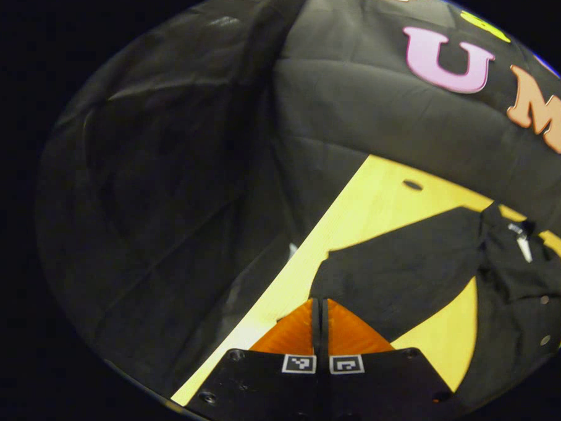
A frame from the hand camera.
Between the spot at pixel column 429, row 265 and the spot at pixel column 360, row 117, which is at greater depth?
the spot at pixel column 360, row 117
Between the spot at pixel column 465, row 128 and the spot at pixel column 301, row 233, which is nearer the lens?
the spot at pixel column 465, row 128
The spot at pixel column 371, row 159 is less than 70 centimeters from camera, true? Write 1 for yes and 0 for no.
1
